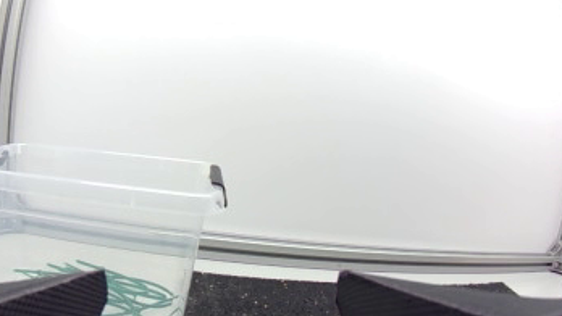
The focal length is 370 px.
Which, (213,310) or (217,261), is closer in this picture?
(213,310)

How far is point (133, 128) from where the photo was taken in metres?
0.576

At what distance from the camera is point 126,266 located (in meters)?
0.293

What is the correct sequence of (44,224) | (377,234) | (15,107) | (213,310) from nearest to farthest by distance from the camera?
(44,224) → (213,310) → (15,107) → (377,234)

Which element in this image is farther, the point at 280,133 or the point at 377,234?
the point at 377,234

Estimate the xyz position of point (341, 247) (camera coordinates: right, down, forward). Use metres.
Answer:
(0.112, 0.159, 0.643)

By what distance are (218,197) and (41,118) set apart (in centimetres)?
44.6

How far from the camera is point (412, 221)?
2.286ft

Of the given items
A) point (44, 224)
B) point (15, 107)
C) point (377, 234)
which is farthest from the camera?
point (377, 234)

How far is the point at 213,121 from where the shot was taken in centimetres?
60.0

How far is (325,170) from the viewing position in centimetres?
64.7

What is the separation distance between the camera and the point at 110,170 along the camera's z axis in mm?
420

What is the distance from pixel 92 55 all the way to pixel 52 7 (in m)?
0.128

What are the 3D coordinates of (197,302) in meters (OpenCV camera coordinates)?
(-0.097, 0.175, 0.410)

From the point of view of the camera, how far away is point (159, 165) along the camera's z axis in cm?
43.1

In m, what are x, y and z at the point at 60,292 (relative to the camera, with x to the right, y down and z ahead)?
(-0.044, 0.027, 0.061)

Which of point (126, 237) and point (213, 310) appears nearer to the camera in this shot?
point (126, 237)

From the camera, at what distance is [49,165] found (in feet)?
1.323

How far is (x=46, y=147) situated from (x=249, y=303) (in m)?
0.333

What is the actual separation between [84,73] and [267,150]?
0.342 m

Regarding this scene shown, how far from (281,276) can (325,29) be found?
0.421 m

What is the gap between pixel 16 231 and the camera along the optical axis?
0.859ft

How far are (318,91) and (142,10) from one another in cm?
33.0
